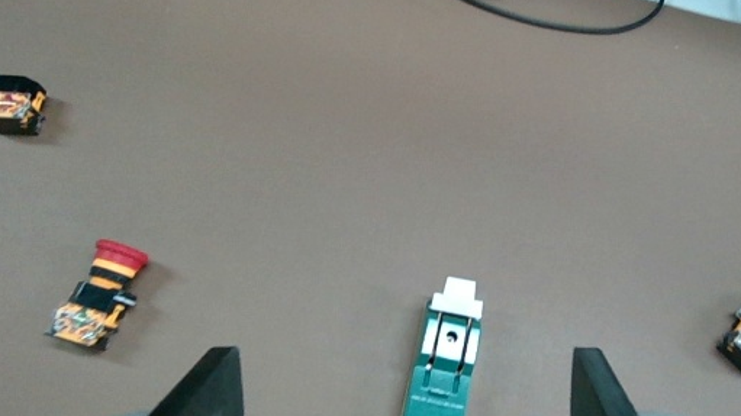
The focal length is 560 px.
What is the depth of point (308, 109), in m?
0.524
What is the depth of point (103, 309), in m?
0.399
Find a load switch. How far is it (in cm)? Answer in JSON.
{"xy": [443, 383], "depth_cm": 40.4}
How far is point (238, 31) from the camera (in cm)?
55.1
